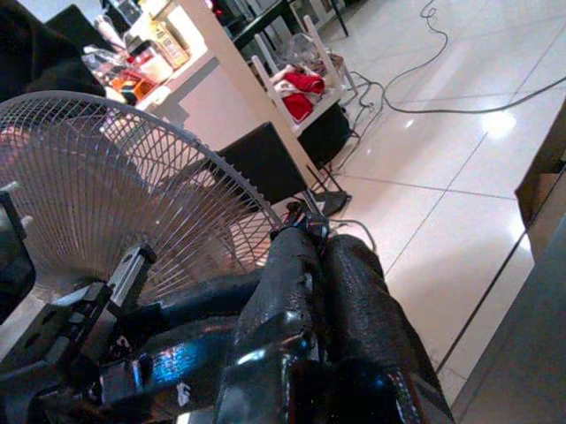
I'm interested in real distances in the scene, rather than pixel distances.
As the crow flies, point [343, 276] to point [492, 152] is 121.7 cm.
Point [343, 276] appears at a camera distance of 7.6 cm.
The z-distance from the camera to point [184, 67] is 126.4 cm.
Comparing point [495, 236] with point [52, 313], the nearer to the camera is point [52, 313].
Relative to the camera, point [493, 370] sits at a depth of 32.5 cm.
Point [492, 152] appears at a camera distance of 109.9 cm.
